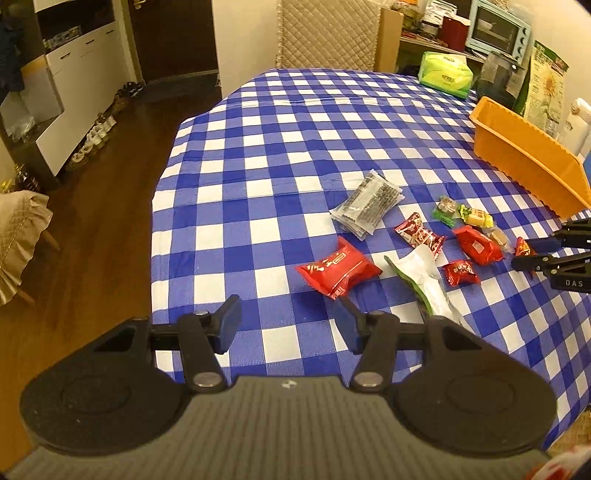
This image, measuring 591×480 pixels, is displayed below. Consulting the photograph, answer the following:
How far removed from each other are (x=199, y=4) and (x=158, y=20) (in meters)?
0.469

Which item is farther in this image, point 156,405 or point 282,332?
point 282,332

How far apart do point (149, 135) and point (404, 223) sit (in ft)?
6.707

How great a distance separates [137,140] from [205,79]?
115.1 centimetres

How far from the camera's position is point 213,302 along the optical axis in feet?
0.735

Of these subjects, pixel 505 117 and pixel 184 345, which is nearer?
pixel 184 345

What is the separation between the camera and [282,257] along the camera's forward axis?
253mm

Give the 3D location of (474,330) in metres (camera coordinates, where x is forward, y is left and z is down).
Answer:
(0.201, -0.173, 0.090)

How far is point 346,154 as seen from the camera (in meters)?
0.349

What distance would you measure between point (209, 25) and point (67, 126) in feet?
5.524

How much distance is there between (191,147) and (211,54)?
2.745m

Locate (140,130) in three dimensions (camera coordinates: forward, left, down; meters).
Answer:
(1.835, 1.159, -0.804)

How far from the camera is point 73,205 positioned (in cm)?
134.5

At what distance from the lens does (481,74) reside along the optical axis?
48.9cm

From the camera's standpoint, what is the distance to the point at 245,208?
0.941 ft

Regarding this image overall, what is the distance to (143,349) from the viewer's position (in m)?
0.070

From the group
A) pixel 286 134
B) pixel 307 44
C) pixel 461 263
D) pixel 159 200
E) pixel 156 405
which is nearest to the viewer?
pixel 156 405

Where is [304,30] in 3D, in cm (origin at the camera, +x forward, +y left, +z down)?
(90.1, -6.8, -83.0)

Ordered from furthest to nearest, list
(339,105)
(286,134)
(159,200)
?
(339,105), (286,134), (159,200)

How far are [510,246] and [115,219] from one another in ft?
5.185

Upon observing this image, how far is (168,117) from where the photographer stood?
1.946 metres

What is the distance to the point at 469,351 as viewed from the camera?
6.2cm

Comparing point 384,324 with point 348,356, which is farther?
point 348,356
